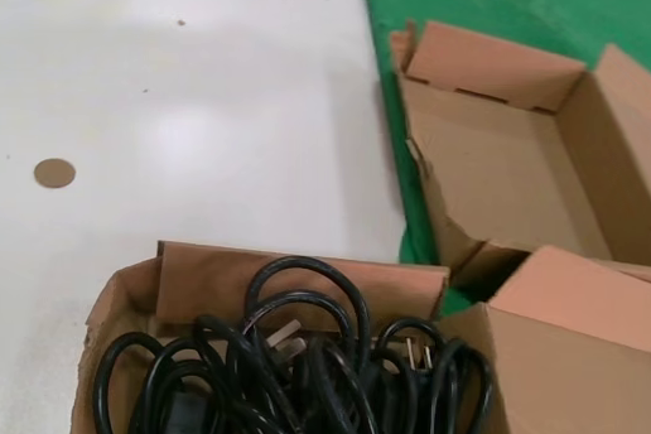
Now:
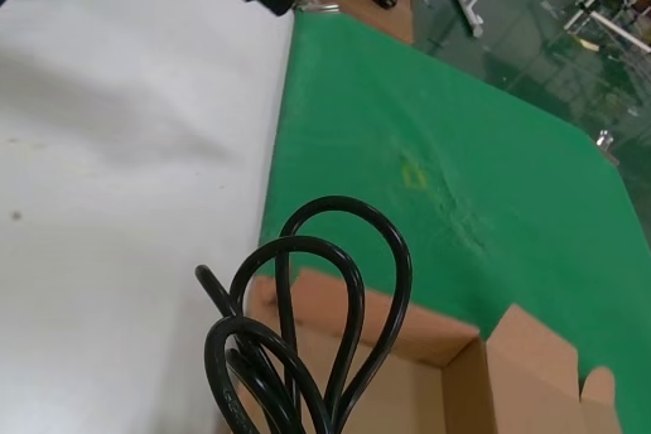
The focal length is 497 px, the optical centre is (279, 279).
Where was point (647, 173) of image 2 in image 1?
out of view
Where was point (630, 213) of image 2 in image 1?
out of view
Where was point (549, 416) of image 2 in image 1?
out of view
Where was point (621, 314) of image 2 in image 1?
out of view
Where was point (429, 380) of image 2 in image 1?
[546, 126]
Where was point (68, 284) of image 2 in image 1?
[237, 66]
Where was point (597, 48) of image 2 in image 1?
out of view
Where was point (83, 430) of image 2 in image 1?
[285, 158]
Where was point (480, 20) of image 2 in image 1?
out of view
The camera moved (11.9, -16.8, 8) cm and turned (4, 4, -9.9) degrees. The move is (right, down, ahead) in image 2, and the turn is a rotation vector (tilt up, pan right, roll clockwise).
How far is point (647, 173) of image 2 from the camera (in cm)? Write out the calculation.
In image 1: out of view, so can't triangulate
Estimated depth ≈ 295.0 cm
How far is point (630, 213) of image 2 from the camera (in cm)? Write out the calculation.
In image 1: out of view, so can't triangulate
Estimated depth ≈ 76.8 cm
